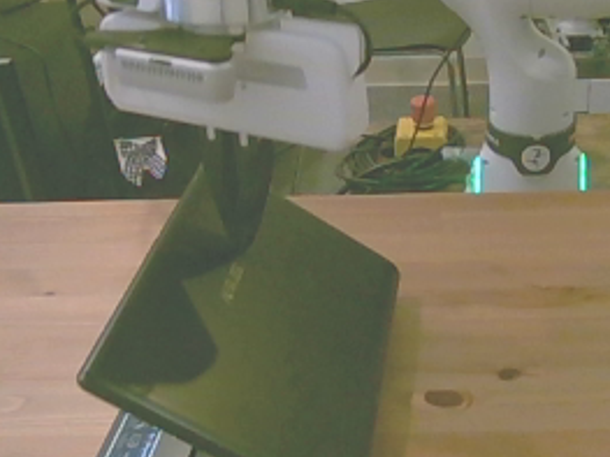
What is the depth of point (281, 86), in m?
0.592
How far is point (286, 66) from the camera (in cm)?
58.6
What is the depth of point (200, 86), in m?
0.620
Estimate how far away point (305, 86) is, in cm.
58.5
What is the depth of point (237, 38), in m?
0.585
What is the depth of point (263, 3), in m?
0.572
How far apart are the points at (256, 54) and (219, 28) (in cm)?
2.8
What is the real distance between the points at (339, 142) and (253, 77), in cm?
7.1
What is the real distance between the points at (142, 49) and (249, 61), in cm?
8.8
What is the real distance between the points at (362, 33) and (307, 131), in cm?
7.4
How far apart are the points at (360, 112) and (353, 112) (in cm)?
0.9
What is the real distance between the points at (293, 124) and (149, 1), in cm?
11.9
